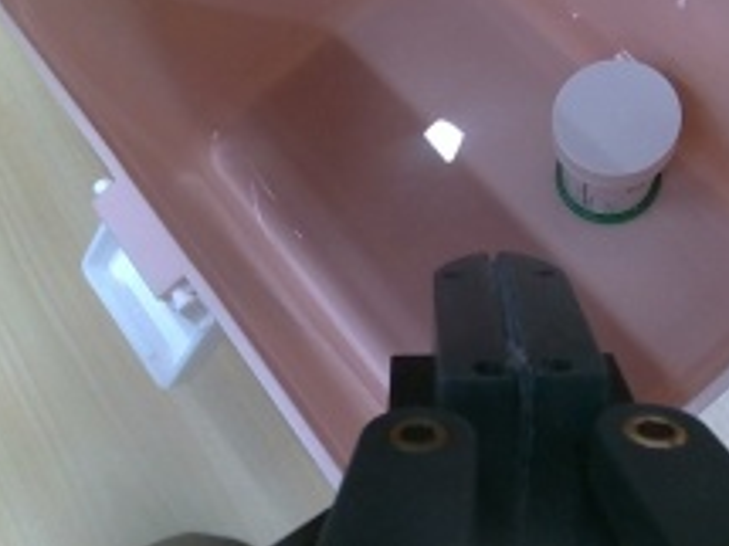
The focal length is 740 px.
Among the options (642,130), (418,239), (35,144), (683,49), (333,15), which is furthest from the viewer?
(35,144)

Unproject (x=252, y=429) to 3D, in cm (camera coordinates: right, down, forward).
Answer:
(-4.3, 6.1, 29.2)

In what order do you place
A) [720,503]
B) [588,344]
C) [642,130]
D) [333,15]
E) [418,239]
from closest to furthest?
[720,503] < [588,344] < [642,130] < [418,239] < [333,15]

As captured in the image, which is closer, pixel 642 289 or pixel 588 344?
pixel 588 344

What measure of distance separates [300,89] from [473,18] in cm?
8.0

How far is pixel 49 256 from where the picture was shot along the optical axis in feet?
1.107

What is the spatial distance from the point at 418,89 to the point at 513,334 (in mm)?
235

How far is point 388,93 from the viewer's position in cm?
31.1

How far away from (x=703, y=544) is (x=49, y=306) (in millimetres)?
319

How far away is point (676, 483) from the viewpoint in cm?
6.3

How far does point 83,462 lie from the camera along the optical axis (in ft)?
1.007

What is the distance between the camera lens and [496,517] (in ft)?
0.265

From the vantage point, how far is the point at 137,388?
0.310 metres

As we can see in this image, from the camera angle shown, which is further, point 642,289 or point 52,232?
point 52,232

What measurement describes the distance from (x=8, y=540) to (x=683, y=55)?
1.049 feet

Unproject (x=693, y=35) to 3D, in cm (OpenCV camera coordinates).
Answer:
(11.3, -8.2, 24.4)

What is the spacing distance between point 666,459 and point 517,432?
0.018 metres

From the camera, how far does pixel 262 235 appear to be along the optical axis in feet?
1.008

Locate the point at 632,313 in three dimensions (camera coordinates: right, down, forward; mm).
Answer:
(98, 15, 262)

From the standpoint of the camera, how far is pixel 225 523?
0.285 metres

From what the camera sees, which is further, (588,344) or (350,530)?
(588,344)

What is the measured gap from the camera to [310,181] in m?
0.309

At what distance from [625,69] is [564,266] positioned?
0.254ft
